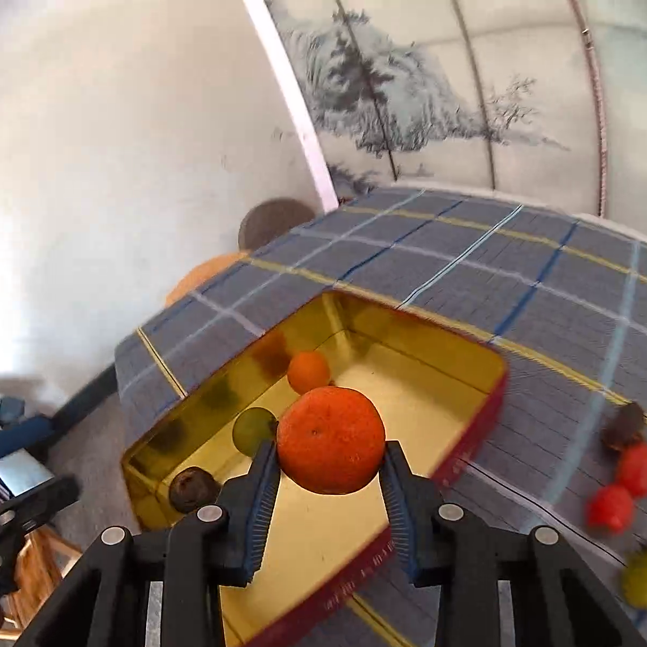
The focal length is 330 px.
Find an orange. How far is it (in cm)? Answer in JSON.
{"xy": [332, 431], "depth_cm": 11.4}
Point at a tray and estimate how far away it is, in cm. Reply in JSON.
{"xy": [433, 384], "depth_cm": 24.5}
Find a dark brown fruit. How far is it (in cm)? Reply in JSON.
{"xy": [194, 489], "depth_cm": 20.8}
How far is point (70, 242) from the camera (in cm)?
113.7
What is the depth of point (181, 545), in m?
0.065
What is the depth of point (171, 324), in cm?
45.4
